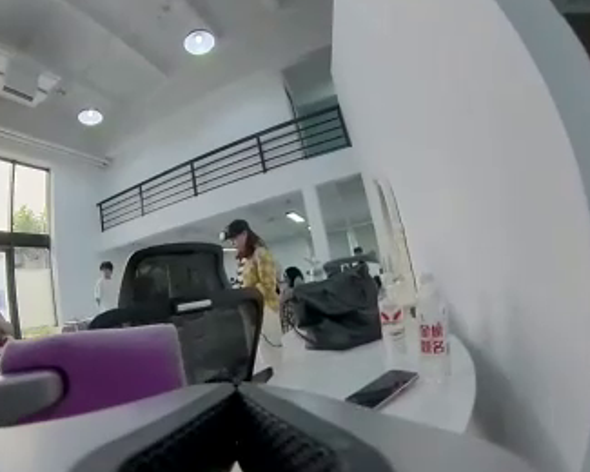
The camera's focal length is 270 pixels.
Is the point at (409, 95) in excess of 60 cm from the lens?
Yes.

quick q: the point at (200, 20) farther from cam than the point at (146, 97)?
No.

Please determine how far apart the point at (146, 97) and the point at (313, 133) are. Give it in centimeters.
Looks like 356 cm.

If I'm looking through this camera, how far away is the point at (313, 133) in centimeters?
417 cm.

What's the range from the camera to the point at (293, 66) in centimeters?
It's about 442 cm away.

